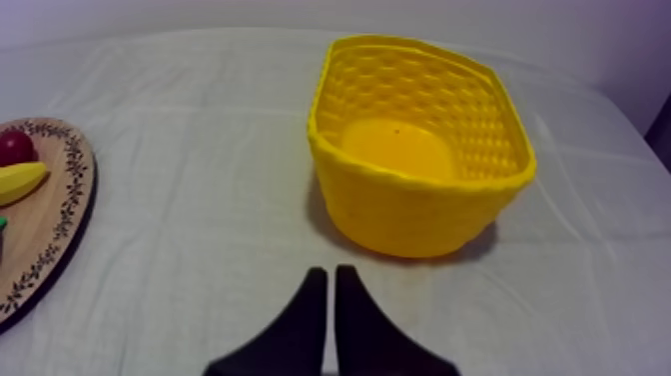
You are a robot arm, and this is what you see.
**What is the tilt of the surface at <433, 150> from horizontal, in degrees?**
4 deg.

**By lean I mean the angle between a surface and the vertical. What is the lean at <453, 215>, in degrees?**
7 deg.

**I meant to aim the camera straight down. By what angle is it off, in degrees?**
44 deg.

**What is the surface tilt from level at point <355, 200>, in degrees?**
80 deg.

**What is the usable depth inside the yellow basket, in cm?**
10.0 centimeters.

